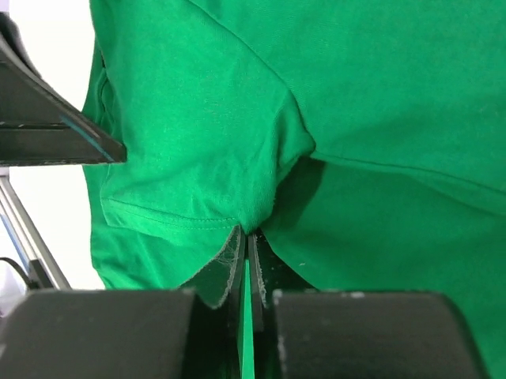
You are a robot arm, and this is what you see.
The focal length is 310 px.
State the distance between the gripper fingertips and the green cloth at column 336, row 125.
Answer: Roughly 6.5 cm
